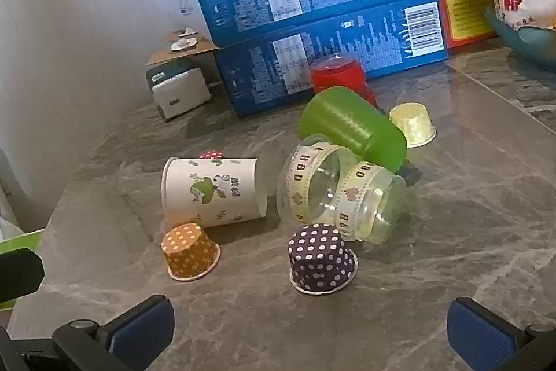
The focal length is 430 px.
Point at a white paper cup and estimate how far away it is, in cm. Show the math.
Pixel: (205, 191)
Endpoints: (213, 159), (215, 226)
Span in the image = sqrt((215 - 213)^2 + (226 - 159)^2) = 67 px
Actual span: about 5.7 cm
Distance from the camera = focal length * actual span / span in the image = 430 * 5.7 / 67 = 36.6 cm
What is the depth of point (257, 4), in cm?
49.2
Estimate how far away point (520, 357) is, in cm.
7.4
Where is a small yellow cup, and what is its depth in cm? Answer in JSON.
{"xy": [411, 116], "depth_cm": 40.7}
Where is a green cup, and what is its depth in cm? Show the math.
Pixel: (337, 113)
Endpoints: (306, 107), (406, 144)
Span in the image = sqrt((406 - 306)^2 + (144 - 107)^2) = 107 px
Actual span: about 9.4 cm
Distance from the camera = focal length * actual span / span in the image = 430 * 9.4 / 107 = 37.8 cm
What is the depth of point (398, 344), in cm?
24.6
